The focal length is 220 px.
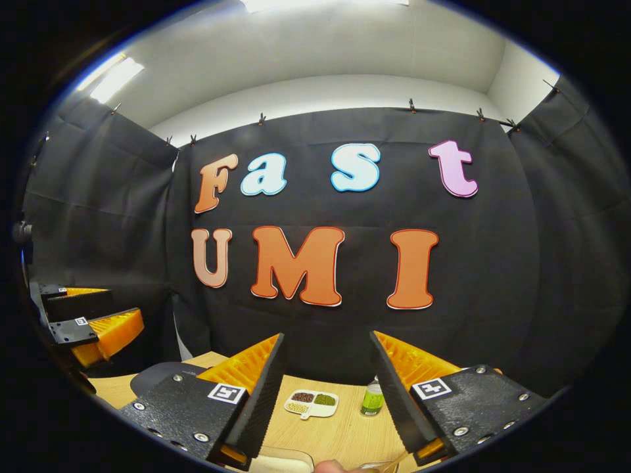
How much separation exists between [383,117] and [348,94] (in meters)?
0.33

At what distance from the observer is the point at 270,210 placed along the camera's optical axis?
798mm

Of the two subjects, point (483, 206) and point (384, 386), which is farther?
point (483, 206)

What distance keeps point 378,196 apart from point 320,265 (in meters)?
0.34

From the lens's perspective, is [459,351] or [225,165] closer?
[459,351]

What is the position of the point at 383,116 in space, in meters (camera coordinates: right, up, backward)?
(0.286, 0.589, -0.733)

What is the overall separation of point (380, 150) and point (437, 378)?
0.81m

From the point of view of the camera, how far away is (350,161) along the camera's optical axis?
0.74 meters

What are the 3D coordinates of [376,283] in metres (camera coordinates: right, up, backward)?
(0.198, -0.174, -0.649)

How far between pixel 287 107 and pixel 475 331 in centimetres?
146.0

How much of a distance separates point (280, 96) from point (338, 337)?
140.4cm

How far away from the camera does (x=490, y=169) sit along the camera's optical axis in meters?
0.57

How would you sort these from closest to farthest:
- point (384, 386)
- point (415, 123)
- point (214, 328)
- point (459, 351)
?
point (384, 386)
point (459, 351)
point (415, 123)
point (214, 328)

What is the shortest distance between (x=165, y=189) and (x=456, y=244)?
1387mm

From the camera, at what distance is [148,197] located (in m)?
0.82

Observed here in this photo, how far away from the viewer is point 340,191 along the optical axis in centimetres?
73.1

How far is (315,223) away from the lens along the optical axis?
2.424 ft

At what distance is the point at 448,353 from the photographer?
0.52m

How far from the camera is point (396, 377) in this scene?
75 millimetres

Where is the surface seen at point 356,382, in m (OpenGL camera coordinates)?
(0.149, -0.623, -0.597)

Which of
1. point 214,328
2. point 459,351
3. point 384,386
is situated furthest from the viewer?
point 214,328

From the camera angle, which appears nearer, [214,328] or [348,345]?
[348,345]

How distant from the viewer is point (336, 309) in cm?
67.3
